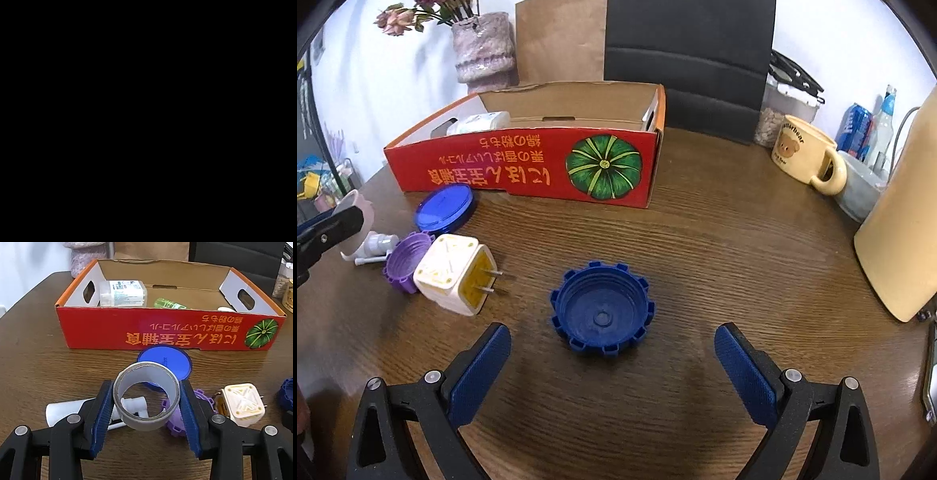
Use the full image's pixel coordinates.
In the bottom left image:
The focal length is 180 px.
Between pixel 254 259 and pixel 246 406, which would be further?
pixel 254 259

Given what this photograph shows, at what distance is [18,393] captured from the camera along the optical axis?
187 mm

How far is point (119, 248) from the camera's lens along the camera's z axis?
1.377 feet

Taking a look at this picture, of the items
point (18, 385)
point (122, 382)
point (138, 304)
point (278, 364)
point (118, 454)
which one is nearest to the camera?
point (122, 382)

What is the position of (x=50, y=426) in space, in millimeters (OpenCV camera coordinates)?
(-87, 62, 143)

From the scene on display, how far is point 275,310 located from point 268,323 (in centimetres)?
4.2

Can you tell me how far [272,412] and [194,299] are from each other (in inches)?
11.00

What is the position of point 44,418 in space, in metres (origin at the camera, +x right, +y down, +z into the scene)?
(-0.110, 0.066, 0.170)

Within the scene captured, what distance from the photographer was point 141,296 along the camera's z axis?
0.30 metres

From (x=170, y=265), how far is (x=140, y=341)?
23.5cm

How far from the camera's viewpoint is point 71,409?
15.4 centimetres

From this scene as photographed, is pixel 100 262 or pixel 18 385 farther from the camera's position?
pixel 100 262

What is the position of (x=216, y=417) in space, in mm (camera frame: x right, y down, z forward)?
(32, 27, 78)

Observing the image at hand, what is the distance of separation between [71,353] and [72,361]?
0.01 m

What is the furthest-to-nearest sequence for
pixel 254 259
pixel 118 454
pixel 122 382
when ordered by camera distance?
1. pixel 254 259
2. pixel 118 454
3. pixel 122 382

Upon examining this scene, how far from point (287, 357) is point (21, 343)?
17.77 inches

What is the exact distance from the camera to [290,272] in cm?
35.9

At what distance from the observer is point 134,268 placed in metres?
0.37

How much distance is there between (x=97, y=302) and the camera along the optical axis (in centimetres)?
32.4

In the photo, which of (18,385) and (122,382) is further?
(18,385)

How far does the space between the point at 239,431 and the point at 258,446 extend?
1.3 cm

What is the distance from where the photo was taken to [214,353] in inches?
9.96

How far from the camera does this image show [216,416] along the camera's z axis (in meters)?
0.08
